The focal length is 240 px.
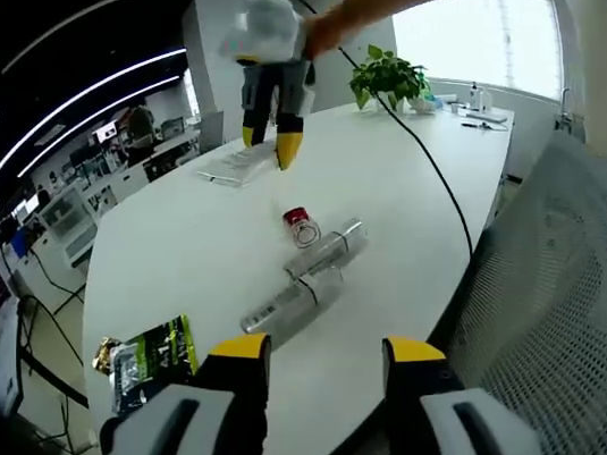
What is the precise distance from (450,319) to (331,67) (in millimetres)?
3085

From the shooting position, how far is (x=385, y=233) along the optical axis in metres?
0.33

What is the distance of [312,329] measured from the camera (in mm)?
232

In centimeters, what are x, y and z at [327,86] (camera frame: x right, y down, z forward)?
(26.2, -179.9, 267.9)

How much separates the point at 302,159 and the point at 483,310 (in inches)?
23.23

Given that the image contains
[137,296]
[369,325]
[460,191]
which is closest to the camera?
[369,325]

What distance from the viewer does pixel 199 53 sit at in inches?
83.87

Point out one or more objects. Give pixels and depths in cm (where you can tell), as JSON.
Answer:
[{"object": "potted plant", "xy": [387, 73], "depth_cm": 85.7}, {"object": "green packet", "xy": [154, 359], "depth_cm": 22.0}, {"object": "small red-lidded jar", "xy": [301, 226], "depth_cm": 34.0}, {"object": "flat clear pack", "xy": [234, 167]}, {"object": "mesh chair", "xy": [574, 300]}, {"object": "black cable", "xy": [441, 177]}]

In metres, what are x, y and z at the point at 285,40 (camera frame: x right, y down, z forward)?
(-0.022, -0.174, 0.173)

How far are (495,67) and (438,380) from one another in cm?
252.0

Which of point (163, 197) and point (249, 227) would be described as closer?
point (249, 227)

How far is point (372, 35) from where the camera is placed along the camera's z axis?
1.90 m

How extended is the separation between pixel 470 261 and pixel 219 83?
301.0 cm

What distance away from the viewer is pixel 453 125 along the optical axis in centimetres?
78.6

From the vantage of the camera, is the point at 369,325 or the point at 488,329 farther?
the point at 369,325

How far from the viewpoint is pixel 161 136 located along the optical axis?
10.792 ft

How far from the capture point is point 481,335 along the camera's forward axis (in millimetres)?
160

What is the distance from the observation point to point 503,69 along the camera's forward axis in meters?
1.20
